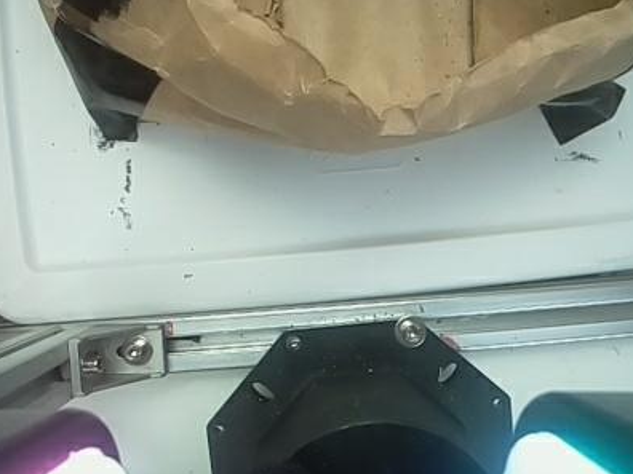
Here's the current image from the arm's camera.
Q1. Work out how far the metal rail located at 243,327 is from the camera's viewpoint.
A1. Maybe 11.2 inches.

Q2. distance camera point 550,329
A2. It's roughly 11.2 inches from the lens.

